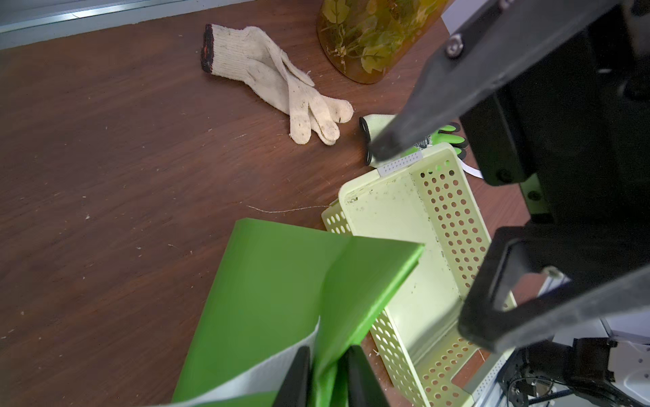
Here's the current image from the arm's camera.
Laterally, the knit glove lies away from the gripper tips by 65mm left.
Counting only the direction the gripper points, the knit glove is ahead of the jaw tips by 306mm.
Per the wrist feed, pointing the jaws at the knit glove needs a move up.
